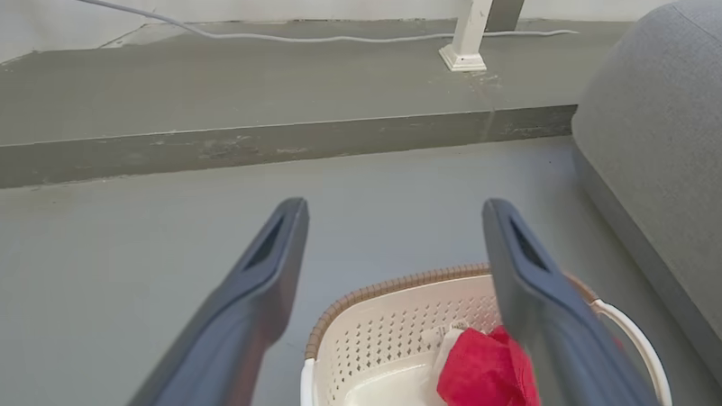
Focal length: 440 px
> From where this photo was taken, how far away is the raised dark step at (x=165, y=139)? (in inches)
The depth is 24.6 in.
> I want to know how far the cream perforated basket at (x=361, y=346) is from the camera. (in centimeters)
Around 46.0 cm.
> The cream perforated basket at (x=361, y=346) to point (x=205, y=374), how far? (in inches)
They're about 16.3 in apart.
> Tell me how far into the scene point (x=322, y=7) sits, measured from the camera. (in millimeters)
I'd say 902 mm.
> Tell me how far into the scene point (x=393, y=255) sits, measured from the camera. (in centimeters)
60.4 cm.
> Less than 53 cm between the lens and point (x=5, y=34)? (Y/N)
N
